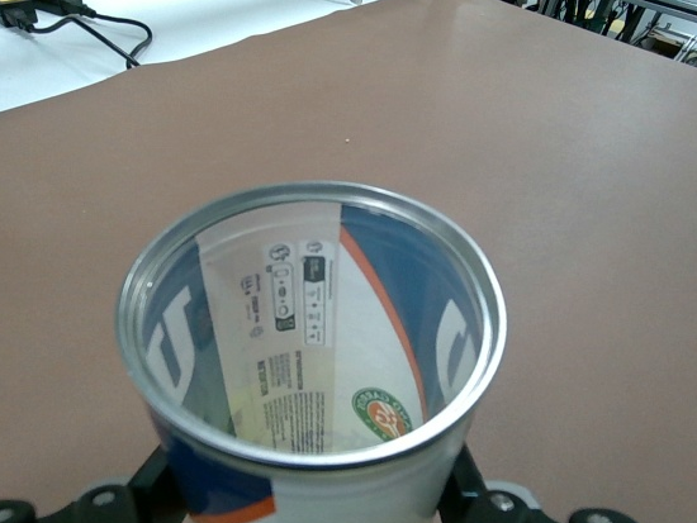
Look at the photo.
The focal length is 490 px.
From where the camera stands, is the open tennis ball can at pixel <314, 351> or the spot at <468, 189> closer?
1) the spot at <468, 189> 2) the open tennis ball can at pixel <314, 351>

2

Say the depth of the spot at <492, 57>.
1) 75.3 cm 2) 157.2 cm 3) 36.1 cm 4) 17.3 cm

1

What distance separates the spot at <155, 258> from the camera?
1) 16.9 cm 2) 11.0 cm

2

Guess how far the spot at <426, 472> is from the lens.
1) 70.1 cm 2) 36.0 cm 3) 9.5 cm 4) 18.5 cm

3

Camera-to-spot at <594, 404> range?
1) 18.6 cm 2) 32.7 cm 3) 10.5 cm

2

Please tell me the depth of the spot at <437, 333> as seen from the camera.
1) 13.0 cm 2) 27.5 cm

1

Find the distance between the spot at <416, 357> and the camera.
1) 2.6 cm 2) 4.5 cm 3) 14.1 cm 4) 8.0 cm

3

Tell me how far it is between the spot at <426, 472> and the open tennis ball can at pixel <314, 351>.
1) 4.1 cm 2) 6.7 cm

2

